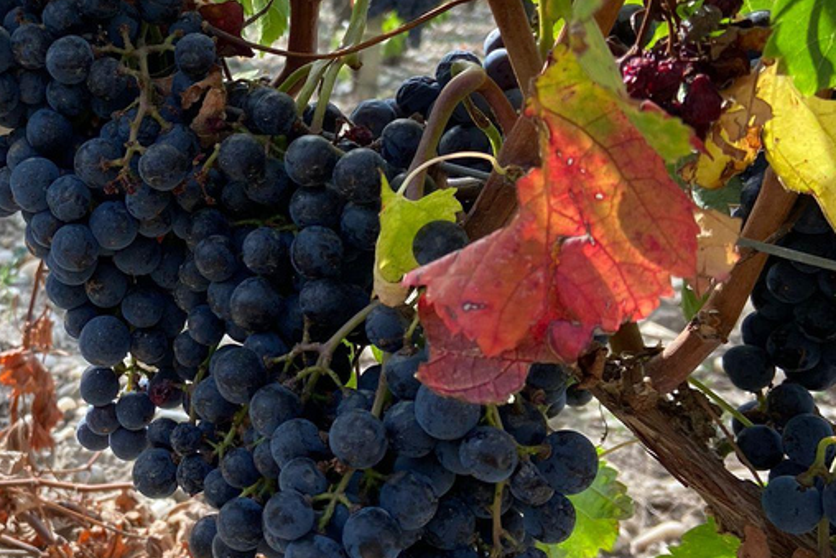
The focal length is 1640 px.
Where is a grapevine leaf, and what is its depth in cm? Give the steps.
Position in the image: (576, 224)
Edges: (494, 356), (639, 109)
Apparent size = √((639 - 494)² + (356 - 109)²) = 286 px
Actual size ≈ 6.2 cm
Distance from the camera = focal length × actual size / apparent size = 1640 × 6.2 / 286 = 35.6 cm
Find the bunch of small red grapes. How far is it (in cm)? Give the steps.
Position in the image: (687, 58)
Edges: (631, 96), (762, 10)
Apparent size = √((762 - 631)² + (96 - 10)²) = 157 px
Actual size ≈ 3.7 cm
Distance from the camera = focal length × actual size / apparent size = 1640 × 3.7 / 157 = 38.6 cm
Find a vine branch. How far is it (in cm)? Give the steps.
Position in the image: (724, 293)
Edges: (664, 392), (787, 190)
Apparent size = √((787 - 664)² + (392 - 190)²) = 237 px
Actual size ≈ 6.7 cm
Distance from the camera = focal length × actual size / apparent size = 1640 × 6.7 / 237 = 46.4 cm
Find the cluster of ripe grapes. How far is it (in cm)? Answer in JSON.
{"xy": [293, 381], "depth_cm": 40.9}
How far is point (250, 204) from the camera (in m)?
0.44
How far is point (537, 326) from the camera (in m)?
0.36
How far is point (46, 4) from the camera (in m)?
0.46
